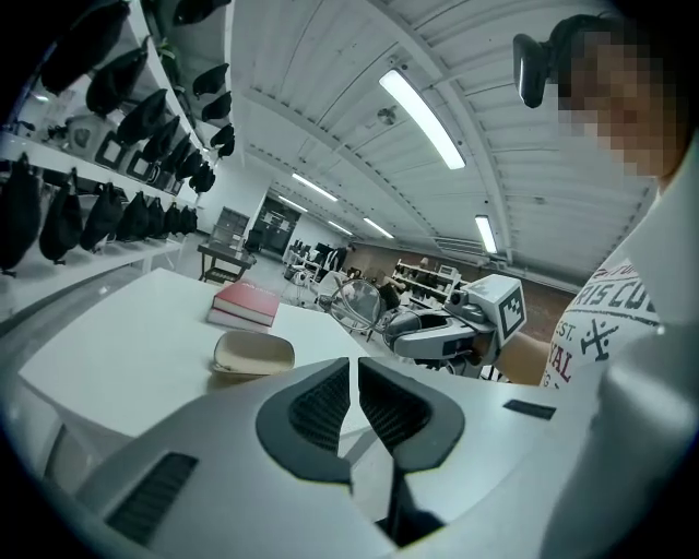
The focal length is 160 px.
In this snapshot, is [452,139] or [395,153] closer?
[452,139]

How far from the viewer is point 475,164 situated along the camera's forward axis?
1.484 meters

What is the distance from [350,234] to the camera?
188.64 inches

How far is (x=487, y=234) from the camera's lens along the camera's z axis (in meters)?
2.185

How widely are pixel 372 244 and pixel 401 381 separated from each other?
5025 mm

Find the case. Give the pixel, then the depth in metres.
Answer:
(253, 353), 0.299 metres

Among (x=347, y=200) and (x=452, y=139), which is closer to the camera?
(x=452, y=139)

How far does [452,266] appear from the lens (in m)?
3.859

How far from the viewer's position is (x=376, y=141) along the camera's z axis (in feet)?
6.359

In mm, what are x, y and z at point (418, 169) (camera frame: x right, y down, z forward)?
(1054, -1666, 2148)

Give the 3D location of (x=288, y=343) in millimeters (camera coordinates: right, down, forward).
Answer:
(-139, 149, 348)

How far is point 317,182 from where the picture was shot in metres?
3.924

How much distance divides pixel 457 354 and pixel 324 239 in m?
4.790

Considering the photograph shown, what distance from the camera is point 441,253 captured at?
13.635 ft

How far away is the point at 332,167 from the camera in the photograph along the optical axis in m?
3.017

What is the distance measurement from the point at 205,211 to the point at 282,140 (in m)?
2.831

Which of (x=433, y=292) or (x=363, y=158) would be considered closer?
(x=363, y=158)

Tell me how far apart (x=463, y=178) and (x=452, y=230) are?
5.964ft
